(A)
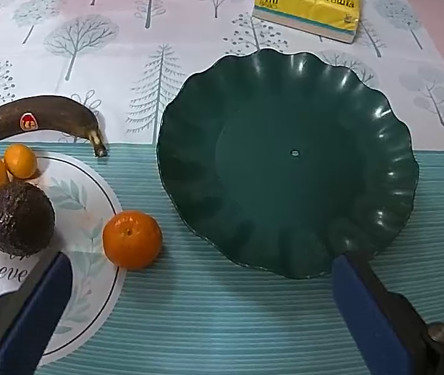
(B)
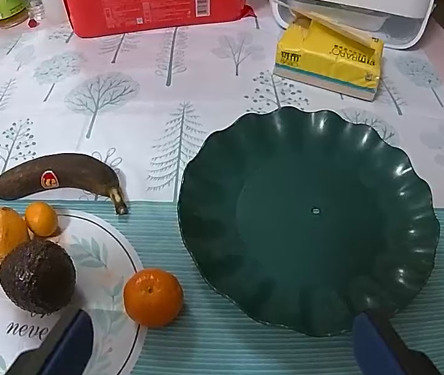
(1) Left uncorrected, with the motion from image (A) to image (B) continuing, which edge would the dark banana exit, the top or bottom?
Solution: bottom
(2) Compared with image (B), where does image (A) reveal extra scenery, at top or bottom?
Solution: bottom
